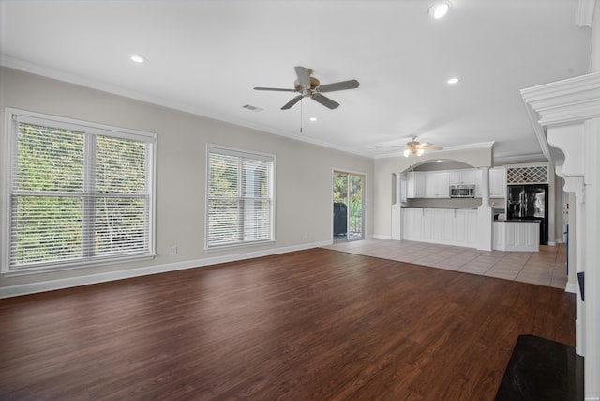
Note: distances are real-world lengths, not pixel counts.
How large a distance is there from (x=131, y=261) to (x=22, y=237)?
4.06 feet

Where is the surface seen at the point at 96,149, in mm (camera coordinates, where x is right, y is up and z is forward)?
(-2810, 698, 3805)

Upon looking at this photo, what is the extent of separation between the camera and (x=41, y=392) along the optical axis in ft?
5.52

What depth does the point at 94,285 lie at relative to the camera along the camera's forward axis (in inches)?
146

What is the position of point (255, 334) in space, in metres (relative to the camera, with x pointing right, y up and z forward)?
(-0.39, -1.18, 2.44)

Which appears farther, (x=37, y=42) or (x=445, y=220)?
(x=445, y=220)

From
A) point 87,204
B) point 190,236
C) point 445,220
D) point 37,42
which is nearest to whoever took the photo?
point 37,42

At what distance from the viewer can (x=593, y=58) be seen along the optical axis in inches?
88.0

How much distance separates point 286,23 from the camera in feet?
8.02

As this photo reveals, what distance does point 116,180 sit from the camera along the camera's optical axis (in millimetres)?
3977

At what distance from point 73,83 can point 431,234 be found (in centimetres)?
846

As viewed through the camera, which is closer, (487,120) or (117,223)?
(117,223)

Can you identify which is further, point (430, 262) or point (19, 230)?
point (430, 262)

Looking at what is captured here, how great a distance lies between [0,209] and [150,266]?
1833 mm

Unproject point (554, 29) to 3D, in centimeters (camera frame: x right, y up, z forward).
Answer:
(224, 150, 243)

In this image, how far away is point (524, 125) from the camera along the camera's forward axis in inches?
206

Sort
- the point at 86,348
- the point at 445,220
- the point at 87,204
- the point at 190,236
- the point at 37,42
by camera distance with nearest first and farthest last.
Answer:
the point at 86,348 → the point at 37,42 → the point at 87,204 → the point at 190,236 → the point at 445,220

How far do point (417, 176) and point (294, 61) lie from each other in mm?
7418

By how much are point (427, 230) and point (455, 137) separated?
9.47 feet

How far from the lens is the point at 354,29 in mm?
2504

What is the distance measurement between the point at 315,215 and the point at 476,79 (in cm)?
451

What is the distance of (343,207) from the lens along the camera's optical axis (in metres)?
8.27

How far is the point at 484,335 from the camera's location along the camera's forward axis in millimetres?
2434
